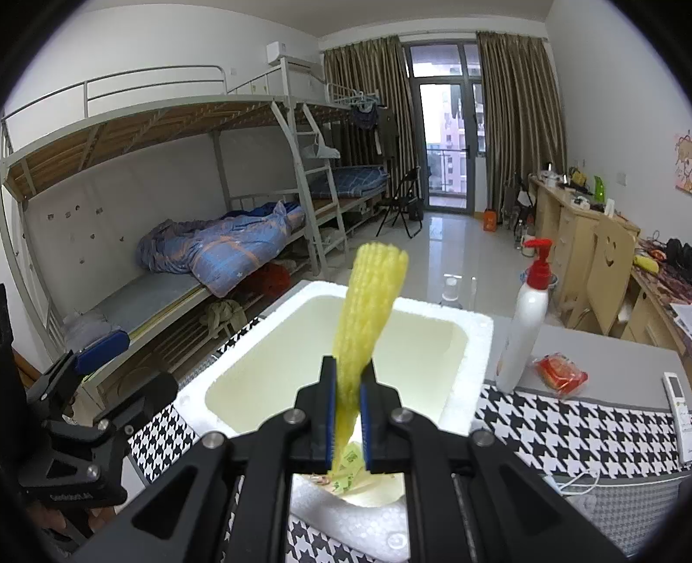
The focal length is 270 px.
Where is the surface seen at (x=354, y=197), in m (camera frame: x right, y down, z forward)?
(0.092, -0.968, 2.982)

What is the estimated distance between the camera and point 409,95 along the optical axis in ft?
9.680

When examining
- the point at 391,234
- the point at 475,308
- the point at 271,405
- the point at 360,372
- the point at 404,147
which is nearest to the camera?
the point at 360,372

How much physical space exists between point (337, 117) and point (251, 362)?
133.86 inches

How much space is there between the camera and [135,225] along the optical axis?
5.265 ft

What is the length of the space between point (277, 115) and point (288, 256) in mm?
1283

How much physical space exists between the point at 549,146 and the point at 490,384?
142.67 inches

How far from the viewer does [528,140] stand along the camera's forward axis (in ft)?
8.175

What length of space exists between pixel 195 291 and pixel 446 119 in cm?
365.7

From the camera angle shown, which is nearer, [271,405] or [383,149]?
[271,405]

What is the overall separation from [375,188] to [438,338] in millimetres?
3326

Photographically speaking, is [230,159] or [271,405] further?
[230,159]

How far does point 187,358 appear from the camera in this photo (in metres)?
1.401

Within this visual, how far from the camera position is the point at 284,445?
6.0 cm

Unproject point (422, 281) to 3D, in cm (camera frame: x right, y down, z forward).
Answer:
(59.7, -0.2, 203.5)

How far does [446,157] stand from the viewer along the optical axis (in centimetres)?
332.6

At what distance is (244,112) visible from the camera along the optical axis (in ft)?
5.538

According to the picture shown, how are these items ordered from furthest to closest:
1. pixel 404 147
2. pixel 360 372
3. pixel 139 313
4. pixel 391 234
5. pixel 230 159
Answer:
pixel 404 147 → pixel 391 234 → pixel 230 159 → pixel 139 313 → pixel 360 372

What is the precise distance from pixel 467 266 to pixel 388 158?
2033mm

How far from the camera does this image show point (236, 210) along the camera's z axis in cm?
233.2

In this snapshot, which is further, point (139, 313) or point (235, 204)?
point (235, 204)

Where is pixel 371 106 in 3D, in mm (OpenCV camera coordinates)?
(275, -1922, 2467)

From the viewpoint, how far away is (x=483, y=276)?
199.1 cm
